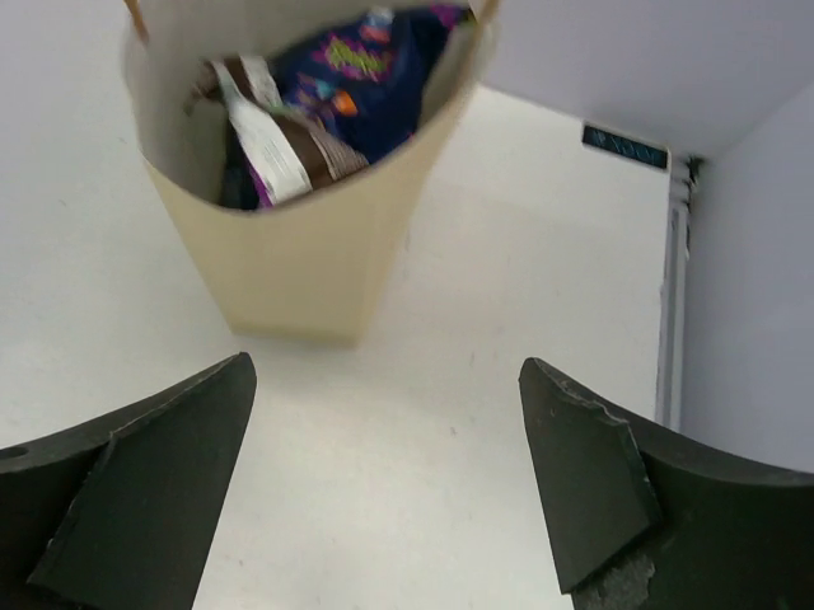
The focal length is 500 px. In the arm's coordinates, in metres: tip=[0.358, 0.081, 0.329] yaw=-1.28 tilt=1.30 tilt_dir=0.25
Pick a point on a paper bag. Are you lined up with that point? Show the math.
Paper bag: pixel (298, 270)
Going straight down, the gripper lands at: (353, 471)
Error right in the picture ≈ -0.042 m
Error up in the picture ≈ 0.092 m
Picture right, in the arm's axes = (cos(yaw), sin(yaw)) = (cos(-1.28), sin(-1.28)) = (0.287, -0.958)
Picture up, in the arm's axes = (-sin(yaw), cos(yaw)) = (0.958, 0.287)
Move = error right * picture right + error up * picture up = -0.042 * (0.287, -0.958) + 0.092 * (0.958, 0.287) = (0.076, 0.067) m
Goal = tip + move = (0.358, 0.081) + (0.076, 0.067) = (0.434, 0.148) m
Length of the move = sqrt(0.076^2 + 0.067^2) = 0.101 m
Lined up (within 0.02 m)? 0.101 >= 0.02, so no
